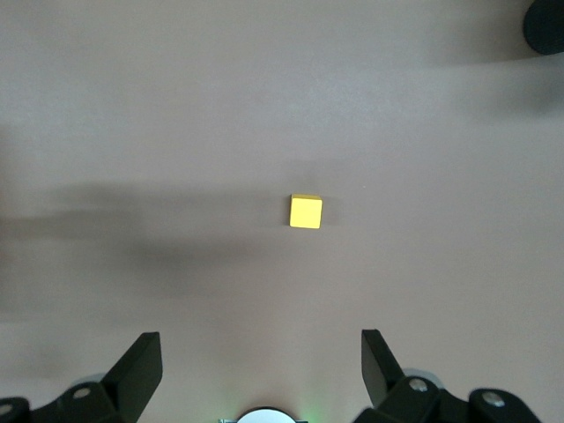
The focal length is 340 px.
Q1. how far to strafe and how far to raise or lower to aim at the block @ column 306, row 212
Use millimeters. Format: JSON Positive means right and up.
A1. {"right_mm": 51, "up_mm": 13}

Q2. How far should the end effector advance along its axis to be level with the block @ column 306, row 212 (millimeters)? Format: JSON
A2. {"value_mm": 405}

